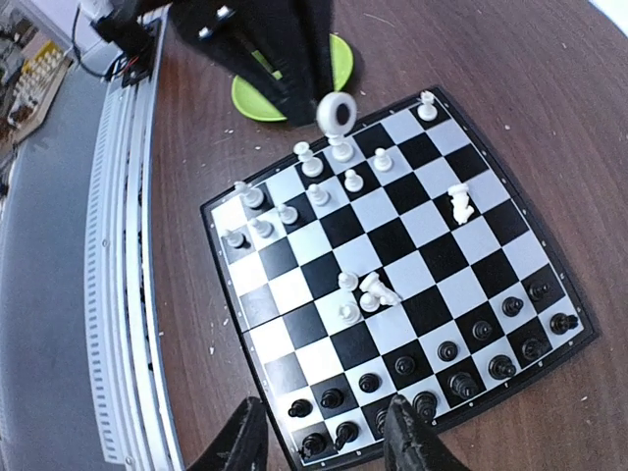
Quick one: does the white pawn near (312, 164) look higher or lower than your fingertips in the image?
In the image, the white pawn near (312, 164) appears higher than the fingertips.

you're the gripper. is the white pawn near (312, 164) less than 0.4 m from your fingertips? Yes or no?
Yes

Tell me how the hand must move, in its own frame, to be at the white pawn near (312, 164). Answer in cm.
Shift 0.9 cm left, 2.3 cm up and 24.0 cm forward.

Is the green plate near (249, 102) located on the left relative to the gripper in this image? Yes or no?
Yes

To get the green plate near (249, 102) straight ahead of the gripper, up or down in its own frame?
Go up.

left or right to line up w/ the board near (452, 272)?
Hmm, right.

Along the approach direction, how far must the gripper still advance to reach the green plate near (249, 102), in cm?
About 33.9 cm along the axis.

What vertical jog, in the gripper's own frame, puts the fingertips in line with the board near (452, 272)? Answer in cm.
The gripper's vertical error to the board near (452, 272), expressed in its own frame, is 4.1 cm down.

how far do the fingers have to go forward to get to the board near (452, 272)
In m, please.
0.153 m forward.

